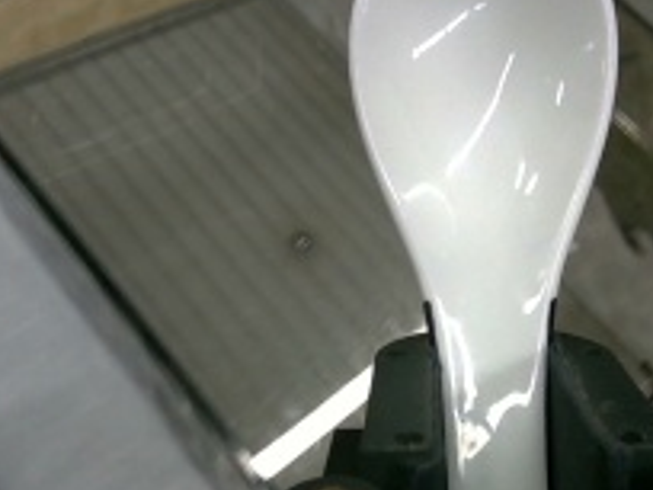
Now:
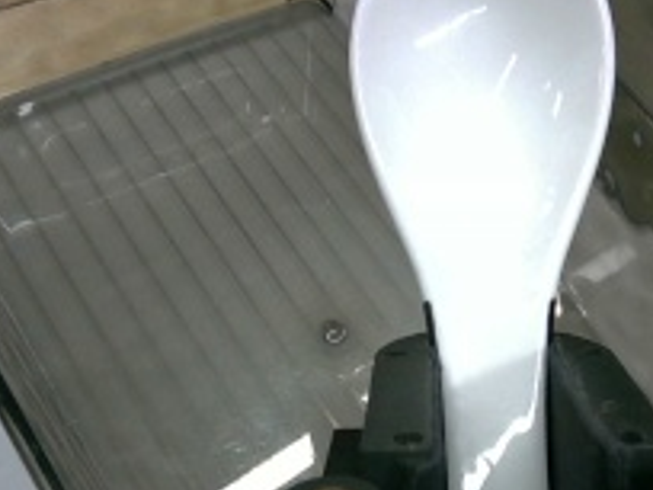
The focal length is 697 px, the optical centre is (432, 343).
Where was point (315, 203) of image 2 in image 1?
[277, 144]
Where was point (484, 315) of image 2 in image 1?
moved
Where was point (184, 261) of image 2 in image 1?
[172, 192]
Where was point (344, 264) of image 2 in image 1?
[306, 190]
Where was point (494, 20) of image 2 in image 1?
moved
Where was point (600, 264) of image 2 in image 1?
hidden
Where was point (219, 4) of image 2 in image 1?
out of view
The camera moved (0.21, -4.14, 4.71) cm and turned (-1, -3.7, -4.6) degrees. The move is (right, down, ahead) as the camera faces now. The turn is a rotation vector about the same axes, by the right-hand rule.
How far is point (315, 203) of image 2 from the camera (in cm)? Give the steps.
In image 1: (277, 144)
Lens distortion: small
Corrected for the turn = (277, 144) rotated by (1, 3.7, 4.6) degrees = (340, 123)
Shift in y = 123 − 203 = -80 px
Pixels from centre = 123 − 343 = -220 px
Depth = (focal length × move down − pixels from centre × move ahead) ÷ shift = (697 × (-4.14) − (-220) × 4.71) ÷ (-80) = (-2885.58 − (-1036.2)) ÷ (-80) = -1849.38 ÷ (-80) = 23.1 cm
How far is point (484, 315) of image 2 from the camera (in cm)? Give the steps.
In image 1: it moved, so can't triangulate
Depth by eye ≈ 9.1 cm
